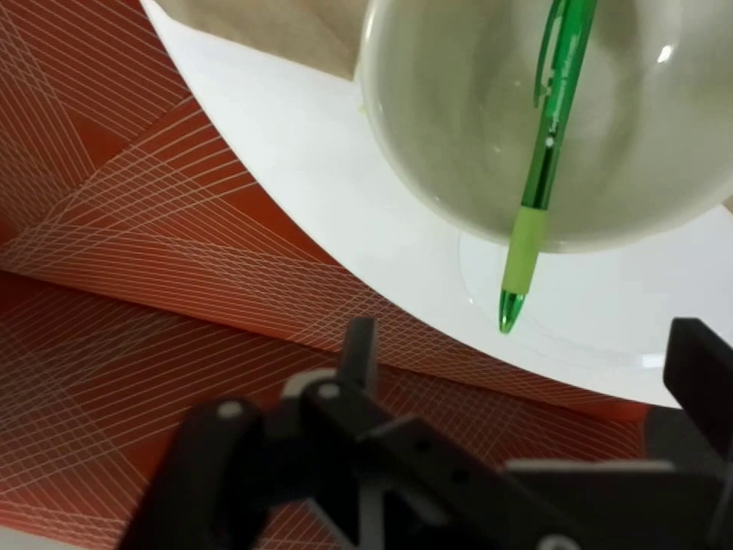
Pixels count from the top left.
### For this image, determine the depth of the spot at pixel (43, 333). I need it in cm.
92.3 centimeters

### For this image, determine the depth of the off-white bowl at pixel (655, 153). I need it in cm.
19.2 centimeters

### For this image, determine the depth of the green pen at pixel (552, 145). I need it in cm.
18.4 centimeters

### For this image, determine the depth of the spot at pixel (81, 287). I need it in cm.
95.6 centimeters

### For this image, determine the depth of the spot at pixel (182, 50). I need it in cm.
25.8 centimeters

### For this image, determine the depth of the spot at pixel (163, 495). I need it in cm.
9.0 centimeters

